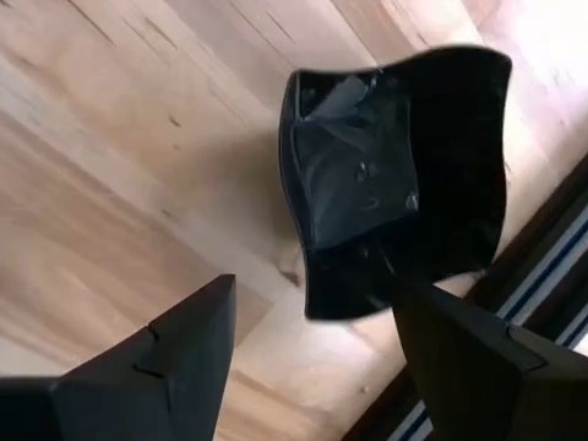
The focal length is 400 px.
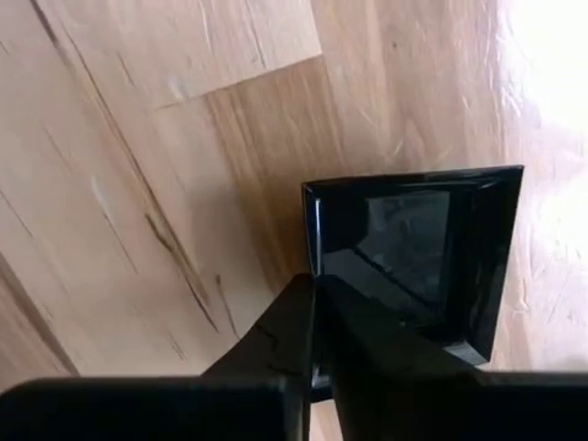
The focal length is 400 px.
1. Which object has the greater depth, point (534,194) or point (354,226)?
Point (534,194).
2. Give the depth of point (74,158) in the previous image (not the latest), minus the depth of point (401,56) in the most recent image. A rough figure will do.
21 mm.
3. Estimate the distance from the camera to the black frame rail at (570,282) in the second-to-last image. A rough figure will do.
219 mm.
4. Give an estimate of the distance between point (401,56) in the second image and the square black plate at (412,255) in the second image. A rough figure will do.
55 mm.
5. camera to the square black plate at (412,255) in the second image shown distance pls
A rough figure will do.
118 mm.
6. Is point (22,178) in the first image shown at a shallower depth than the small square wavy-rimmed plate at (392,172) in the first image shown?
Yes.
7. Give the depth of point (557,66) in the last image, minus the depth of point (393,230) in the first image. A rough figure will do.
-45 mm.
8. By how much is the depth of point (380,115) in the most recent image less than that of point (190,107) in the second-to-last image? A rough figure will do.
27 mm.
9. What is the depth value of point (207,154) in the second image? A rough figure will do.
97 mm.
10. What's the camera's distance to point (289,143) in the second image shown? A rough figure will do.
102 mm.
